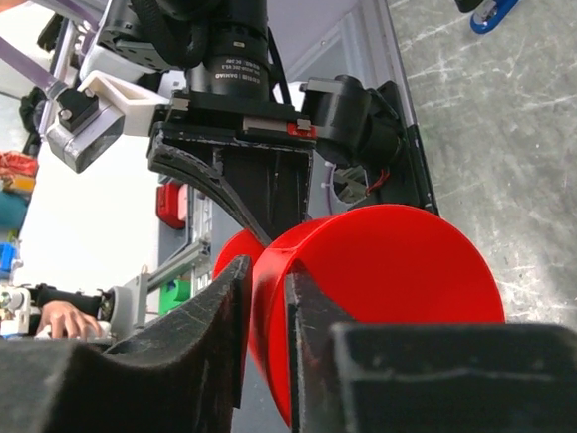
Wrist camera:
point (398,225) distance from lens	160 mm
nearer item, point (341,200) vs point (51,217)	point (341,200)
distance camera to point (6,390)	32 mm
